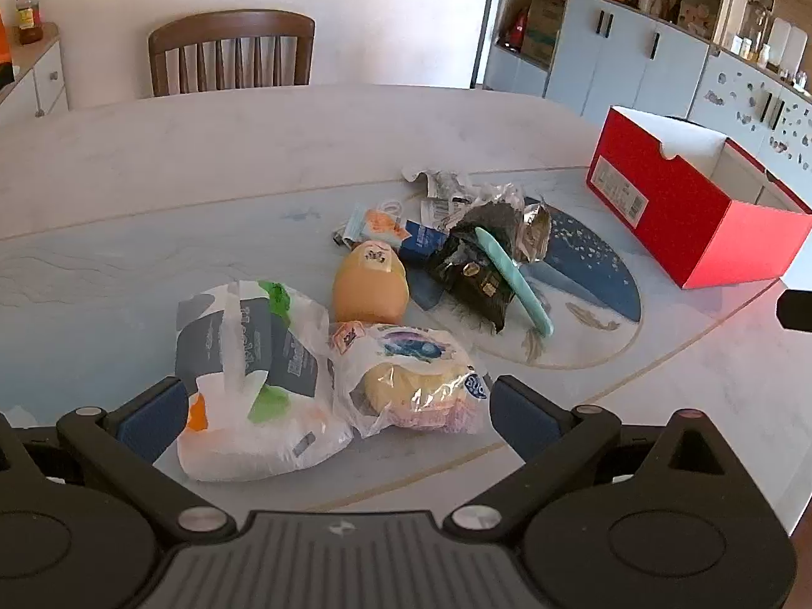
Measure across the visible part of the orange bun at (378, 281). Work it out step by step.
Real span ≈ 4.7 cm
Edge pixels: (333, 281), (406, 282)
Span in the image = √((406 − 333)² + (282 − 281)²) = 73 px
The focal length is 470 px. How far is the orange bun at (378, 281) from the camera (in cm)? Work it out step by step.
Depth = focal length × real span ÷ span in the image = 470 × 4.7 ÷ 73 = 30.3 cm
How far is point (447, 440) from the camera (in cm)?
25.2
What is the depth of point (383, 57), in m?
1.345
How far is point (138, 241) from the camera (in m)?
0.364
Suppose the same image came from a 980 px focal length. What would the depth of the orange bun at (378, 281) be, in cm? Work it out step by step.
Depth = focal length × real span ÷ span in the image = 980 × 4.7 ÷ 73 = 63.1 cm
